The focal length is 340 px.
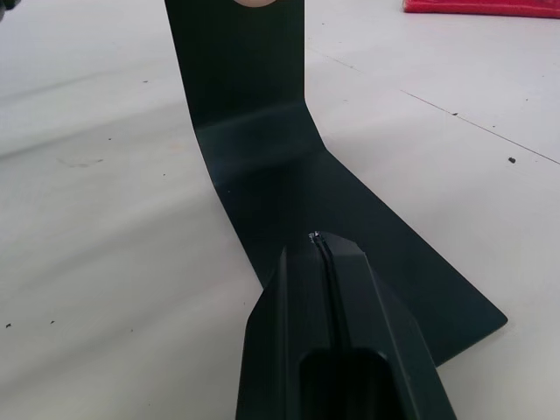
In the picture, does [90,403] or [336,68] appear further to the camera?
[336,68]

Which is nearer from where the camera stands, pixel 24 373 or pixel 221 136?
pixel 24 373

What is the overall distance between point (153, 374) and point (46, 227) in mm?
77

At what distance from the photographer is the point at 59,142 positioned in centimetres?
17.1

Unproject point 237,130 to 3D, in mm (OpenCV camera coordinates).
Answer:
(-17, -32, 142)

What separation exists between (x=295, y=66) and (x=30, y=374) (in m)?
0.133

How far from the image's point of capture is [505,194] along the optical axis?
129mm

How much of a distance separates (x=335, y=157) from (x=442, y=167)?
0.045m

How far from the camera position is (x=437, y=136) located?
0.524 ft

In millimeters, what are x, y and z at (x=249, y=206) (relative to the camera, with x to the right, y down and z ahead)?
(-11, -1, 127)

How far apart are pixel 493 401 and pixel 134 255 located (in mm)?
110

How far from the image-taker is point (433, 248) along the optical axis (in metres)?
0.111

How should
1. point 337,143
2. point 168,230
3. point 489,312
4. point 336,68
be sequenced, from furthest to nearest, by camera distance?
point 336,68 → point 337,143 → point 168,230 → point 489,312

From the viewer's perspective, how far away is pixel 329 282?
6.9 cm

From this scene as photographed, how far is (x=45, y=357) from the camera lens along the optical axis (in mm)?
92

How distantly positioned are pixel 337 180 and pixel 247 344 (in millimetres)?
84

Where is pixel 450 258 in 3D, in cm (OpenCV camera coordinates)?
(5.5, 1.6, 11.0)

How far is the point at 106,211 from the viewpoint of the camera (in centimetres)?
13.3

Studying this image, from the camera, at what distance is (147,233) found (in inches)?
4.87

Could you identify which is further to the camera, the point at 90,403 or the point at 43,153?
the point at 43,153

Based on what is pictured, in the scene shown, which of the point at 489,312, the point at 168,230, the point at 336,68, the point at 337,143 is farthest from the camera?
the point at 336,68

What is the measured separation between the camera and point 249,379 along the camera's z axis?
0.197ft

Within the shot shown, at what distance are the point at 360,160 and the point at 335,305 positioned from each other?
0.098m
